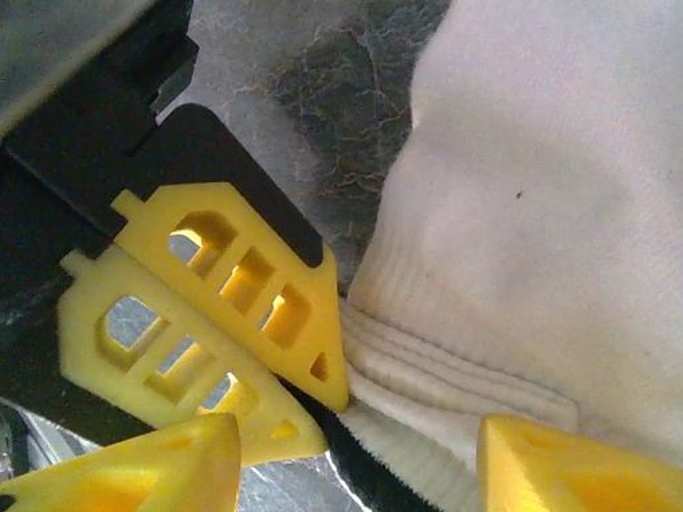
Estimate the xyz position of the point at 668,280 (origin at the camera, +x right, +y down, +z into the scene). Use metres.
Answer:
(0.054, 0.004, 0.084)

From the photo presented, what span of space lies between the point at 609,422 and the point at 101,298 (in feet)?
0.296

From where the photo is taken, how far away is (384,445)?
0.109 meters

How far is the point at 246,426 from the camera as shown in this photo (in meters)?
0.099

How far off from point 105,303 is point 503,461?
6.5 cm

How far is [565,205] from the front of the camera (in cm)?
9.4

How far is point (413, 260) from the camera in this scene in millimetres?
111

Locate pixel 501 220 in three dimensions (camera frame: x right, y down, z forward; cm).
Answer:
(3.1, -0.7, 10.0)

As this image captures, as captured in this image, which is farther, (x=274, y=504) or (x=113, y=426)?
(x=274, y=504)

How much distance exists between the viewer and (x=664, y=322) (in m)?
0.085

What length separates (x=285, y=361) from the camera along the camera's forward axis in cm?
10.3

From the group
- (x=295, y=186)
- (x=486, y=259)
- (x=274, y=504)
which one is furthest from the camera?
(x=274, y=504)

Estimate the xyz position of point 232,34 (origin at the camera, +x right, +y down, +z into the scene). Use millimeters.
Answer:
(-32, -65, 152)

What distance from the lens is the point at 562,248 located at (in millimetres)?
95

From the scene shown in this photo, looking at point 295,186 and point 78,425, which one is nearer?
point 78,425

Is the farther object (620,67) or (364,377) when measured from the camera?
(364,377)

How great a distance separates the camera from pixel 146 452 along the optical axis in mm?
77

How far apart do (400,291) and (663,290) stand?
0.051m

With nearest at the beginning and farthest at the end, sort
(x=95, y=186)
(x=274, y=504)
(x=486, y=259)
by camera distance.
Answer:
(x=95, y=186), (x=486, y=259), (x=274, y=504)

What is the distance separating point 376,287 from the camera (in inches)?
4.72

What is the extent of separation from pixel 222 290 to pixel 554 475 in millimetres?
64

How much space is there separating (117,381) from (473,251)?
67 millimetres

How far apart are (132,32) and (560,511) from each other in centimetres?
10.7
